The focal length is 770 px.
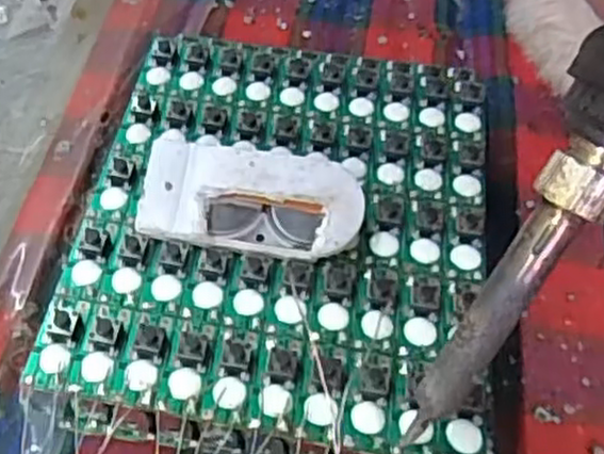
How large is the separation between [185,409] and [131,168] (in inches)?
2.50

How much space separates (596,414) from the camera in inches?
7.63

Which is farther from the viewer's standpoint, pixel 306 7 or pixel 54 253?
pixel 306 7

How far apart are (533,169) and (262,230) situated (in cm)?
9.9

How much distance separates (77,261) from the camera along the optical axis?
0.173m

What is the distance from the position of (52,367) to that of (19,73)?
13.6cm

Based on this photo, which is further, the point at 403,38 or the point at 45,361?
the point at 403,38

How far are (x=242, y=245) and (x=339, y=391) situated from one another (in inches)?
1.55

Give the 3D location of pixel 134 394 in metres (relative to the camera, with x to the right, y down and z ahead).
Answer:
(-0.034, 0.035, 0.157)

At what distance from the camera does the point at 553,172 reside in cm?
13.3

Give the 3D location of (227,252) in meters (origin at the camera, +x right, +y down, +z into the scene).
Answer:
(-0.017, 0.006, 0.176)

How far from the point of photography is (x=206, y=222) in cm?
17.4

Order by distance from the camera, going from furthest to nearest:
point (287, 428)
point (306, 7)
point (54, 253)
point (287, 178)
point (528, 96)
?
1. point (306, 7)
2. point (528, 96)
3. point (54, 253)
4. point (287, 178)
5. point (287, 428)

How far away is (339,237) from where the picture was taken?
0.174 meters

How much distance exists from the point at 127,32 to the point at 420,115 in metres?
0.113

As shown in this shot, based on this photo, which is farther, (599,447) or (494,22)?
(494,22)

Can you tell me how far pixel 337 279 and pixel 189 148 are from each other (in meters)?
0.047

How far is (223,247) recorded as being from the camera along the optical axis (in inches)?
6.93

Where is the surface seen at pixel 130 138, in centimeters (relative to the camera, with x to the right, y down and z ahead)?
(-4.5, -2.3, 19.7)

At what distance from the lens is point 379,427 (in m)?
0.157

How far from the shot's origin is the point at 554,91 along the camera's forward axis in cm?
23.8

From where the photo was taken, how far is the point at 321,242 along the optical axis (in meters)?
0.174

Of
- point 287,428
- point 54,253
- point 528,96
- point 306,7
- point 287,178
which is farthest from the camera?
point 306,7
